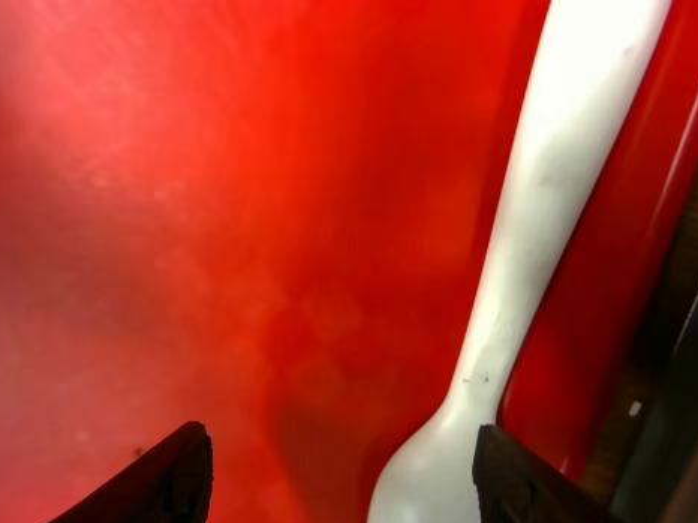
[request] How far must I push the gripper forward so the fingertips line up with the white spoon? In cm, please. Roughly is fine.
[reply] Estimated 3 cm.
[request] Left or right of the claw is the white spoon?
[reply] That's right.
